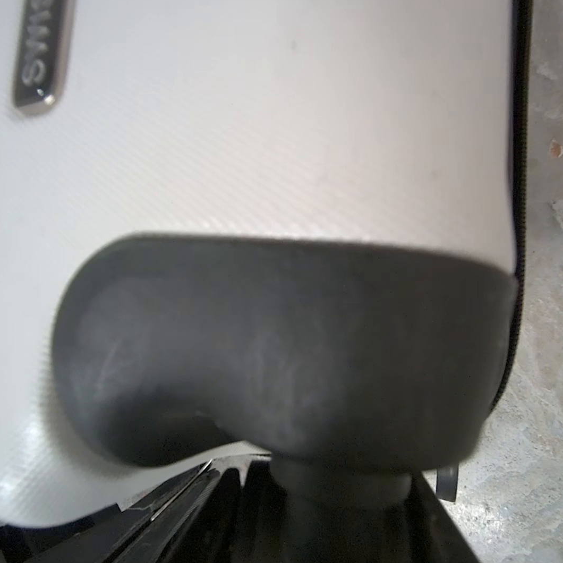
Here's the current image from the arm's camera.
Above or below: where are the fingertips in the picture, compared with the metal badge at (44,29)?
In the picture, the fingertips are below the metal badge at (44,29).
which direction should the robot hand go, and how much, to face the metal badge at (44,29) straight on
Shift it 57 mm left and 99 mm up.
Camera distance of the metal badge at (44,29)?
Approximately 79 mm.
